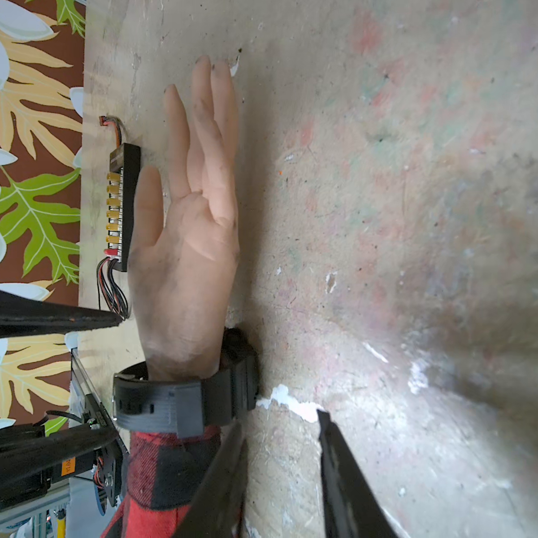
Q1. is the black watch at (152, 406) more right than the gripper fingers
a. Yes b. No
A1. b

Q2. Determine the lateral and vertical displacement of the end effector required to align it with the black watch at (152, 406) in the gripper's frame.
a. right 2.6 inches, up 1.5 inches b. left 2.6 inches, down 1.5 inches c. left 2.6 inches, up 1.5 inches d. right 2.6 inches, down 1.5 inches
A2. b

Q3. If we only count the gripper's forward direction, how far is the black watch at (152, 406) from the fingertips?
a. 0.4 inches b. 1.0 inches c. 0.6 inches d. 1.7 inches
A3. d

